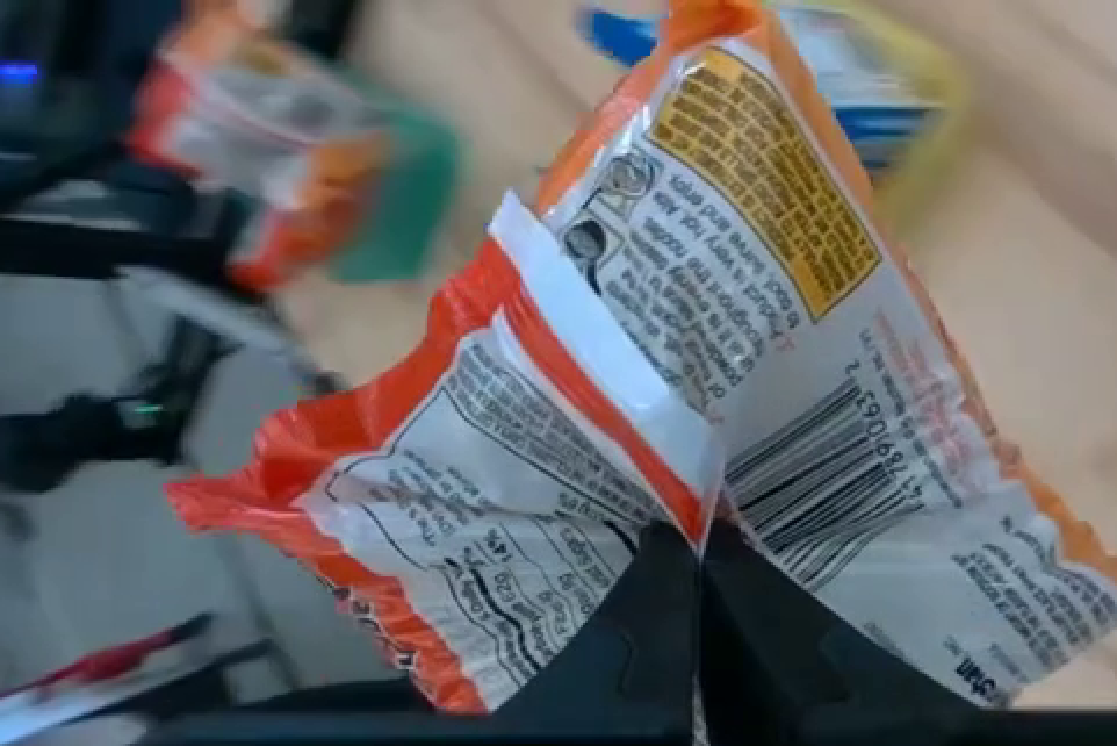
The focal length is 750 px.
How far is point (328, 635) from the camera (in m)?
2.265
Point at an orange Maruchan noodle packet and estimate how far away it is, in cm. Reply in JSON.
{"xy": [686, 363], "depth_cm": 10.8}
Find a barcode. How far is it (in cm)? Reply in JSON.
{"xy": [820, 491], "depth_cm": 12.1}
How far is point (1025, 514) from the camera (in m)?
0.127
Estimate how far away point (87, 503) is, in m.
3.400
